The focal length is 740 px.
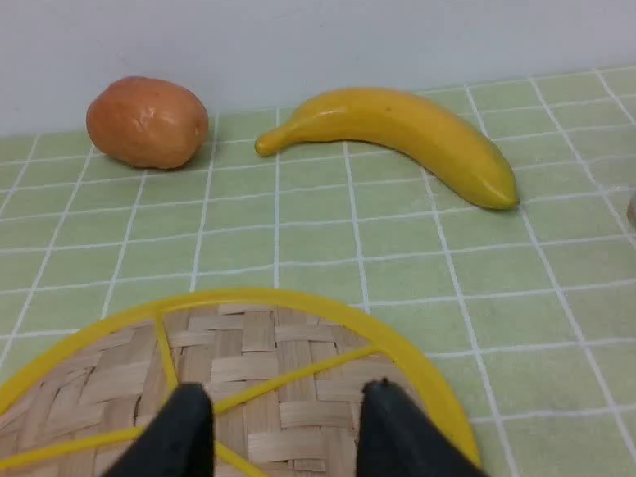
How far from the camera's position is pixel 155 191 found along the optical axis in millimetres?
477

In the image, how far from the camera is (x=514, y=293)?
370mm

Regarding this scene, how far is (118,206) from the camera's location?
46.5 cm

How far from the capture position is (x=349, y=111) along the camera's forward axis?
489mm

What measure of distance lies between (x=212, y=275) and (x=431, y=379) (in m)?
0.143

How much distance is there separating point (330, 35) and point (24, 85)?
0.227 m

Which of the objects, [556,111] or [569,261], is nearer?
[569,261]

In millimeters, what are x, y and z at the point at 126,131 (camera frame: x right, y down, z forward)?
(-124, -69, 473)

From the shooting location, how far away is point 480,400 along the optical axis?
31.6 centimetres

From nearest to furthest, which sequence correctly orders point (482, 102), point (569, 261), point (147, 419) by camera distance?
point (147, 419) < point (569, 261) < point (482, 102)

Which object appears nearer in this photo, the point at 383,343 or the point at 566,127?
the point at 383,343

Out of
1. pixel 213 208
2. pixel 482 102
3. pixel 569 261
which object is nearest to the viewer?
pixel 569 261

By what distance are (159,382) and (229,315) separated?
54mm

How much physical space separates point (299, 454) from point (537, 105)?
34.7 cm

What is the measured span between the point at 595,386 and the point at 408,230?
137mm

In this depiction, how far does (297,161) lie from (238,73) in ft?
0.329

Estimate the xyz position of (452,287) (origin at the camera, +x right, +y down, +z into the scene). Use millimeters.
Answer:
(68, 25, 377)

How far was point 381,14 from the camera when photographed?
530 millimetres

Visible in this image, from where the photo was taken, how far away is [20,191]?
0.491 meters

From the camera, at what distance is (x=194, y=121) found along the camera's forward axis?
1.570 feet

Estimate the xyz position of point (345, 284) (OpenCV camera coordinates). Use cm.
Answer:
(1.4, 2.4, 38.5)

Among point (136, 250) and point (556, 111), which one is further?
point (556, 111)

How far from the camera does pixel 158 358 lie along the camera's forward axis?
32.5 cm
